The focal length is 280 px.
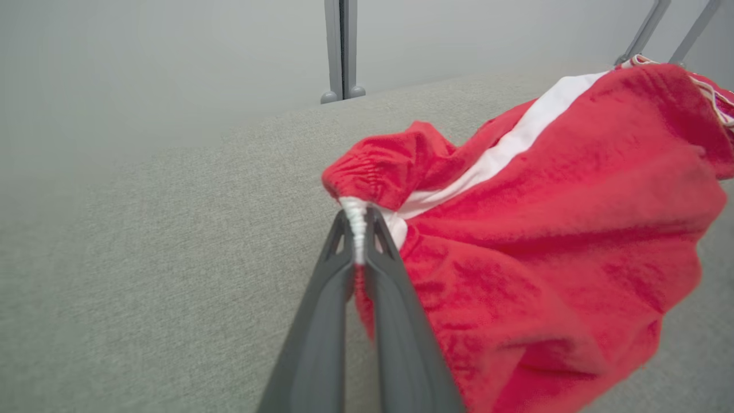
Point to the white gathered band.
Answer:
[356,221]

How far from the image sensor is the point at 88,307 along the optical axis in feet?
0.52

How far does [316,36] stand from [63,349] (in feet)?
1.88

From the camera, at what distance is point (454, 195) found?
0.14 m

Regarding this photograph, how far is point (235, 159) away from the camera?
0.857 ft

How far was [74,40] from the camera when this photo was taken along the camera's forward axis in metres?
0.40

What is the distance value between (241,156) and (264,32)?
1.182 feet

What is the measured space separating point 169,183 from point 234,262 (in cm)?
11.7

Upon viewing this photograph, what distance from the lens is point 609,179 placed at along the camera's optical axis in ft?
0.49

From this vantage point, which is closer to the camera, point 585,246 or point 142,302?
point 585,246

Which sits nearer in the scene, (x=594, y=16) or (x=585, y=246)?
(x=585, y=246)

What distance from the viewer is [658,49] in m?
0.92

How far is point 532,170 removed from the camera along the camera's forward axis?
148mm

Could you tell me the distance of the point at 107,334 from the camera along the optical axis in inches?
5.81

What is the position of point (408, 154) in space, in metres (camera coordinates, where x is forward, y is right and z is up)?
(0.114, 0.016, 0.017)

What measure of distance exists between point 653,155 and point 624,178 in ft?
0.13

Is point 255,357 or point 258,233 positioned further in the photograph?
point 258,233

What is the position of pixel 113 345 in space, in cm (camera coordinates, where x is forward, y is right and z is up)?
(14.3, -13.8, -8.1)
